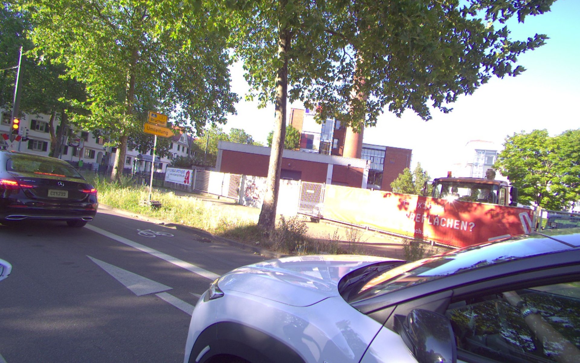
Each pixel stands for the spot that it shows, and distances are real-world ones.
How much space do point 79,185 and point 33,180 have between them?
705 mm

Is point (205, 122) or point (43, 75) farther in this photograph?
point (43, 75)

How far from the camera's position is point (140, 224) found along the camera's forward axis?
27.4 feet

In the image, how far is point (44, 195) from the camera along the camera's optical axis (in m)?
5.43

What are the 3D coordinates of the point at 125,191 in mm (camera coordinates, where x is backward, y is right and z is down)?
(-12944, -7185, 57)

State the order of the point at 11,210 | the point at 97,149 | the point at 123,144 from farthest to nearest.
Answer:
the point at 97,149 → the point at 123,144 → the point at 11,210

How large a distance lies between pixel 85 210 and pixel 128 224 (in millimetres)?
2227

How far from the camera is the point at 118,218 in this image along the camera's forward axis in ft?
29.5

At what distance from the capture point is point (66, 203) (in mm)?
5681

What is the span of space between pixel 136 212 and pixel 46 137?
52.8 m

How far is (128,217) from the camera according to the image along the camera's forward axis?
372 inches

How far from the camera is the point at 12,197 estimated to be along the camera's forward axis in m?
5.12

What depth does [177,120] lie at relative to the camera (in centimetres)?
1970

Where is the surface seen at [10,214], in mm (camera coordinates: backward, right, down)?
(-5043, -4752, 405)

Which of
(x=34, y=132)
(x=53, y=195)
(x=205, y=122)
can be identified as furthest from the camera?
(x=34, y=132)

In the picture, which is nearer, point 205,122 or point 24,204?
point 24,204

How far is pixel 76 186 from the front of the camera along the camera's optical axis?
584cm

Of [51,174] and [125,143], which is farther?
[125,143]

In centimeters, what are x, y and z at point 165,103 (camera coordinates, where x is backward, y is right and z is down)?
(-1849, -778, -512)

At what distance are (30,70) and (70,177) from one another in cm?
2870

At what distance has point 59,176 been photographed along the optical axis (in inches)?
234

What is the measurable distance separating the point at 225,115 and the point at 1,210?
14.1 metres

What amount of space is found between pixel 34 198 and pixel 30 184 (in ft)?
0.86
